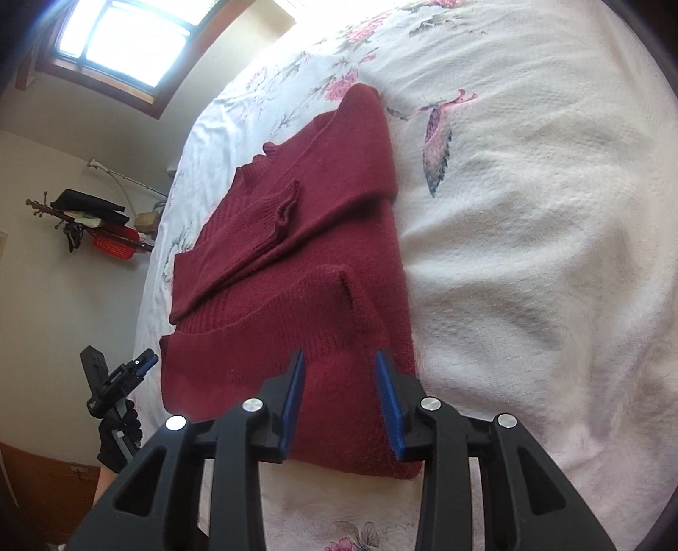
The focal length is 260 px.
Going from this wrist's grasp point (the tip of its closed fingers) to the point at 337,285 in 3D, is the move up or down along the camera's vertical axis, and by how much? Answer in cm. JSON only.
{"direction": "up", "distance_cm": 3.9}

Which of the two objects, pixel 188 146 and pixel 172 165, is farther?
pixel 172 165

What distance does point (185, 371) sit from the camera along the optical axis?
34.8 centimetres

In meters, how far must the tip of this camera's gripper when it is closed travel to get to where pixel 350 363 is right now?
0.048

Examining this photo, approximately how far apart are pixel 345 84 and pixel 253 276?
1.087 ft

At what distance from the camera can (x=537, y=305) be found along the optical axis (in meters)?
0.104

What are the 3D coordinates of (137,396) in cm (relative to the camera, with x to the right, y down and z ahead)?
(-64.1, 34.2, 58.3)

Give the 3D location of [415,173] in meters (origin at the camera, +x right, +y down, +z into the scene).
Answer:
(0.063, -0.094, 0.193)

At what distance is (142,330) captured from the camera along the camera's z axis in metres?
0.695

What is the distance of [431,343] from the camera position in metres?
0.147

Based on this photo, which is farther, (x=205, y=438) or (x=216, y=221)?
(x=216, y=221)

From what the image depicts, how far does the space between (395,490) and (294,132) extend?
0.494 metres

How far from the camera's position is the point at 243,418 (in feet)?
0.235

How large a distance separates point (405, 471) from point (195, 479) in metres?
0.123

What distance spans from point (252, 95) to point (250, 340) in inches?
33.54

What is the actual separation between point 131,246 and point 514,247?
98.90 inches

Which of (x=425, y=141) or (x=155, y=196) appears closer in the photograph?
(x=425, y=141)

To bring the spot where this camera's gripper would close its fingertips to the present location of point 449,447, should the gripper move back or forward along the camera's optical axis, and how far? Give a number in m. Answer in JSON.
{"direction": "back", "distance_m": 0.070}

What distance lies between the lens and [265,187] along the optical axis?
0.373 m

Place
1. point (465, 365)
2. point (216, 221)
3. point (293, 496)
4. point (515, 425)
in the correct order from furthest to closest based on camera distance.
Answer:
point (216, 221), point (293, 496), point (465, 365), point (515, 425)

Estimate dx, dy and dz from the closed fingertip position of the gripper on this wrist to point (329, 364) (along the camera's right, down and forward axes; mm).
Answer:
(-9, 20, 58)

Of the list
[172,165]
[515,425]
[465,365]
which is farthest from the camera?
[172,165]

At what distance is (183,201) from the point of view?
78.5 centimetres

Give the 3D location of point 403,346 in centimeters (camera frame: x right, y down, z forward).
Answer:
(3.9, 3.6, 15.4)

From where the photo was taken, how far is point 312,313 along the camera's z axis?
210 mm

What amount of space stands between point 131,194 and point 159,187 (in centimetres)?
34.7

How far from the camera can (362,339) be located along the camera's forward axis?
17.2cm
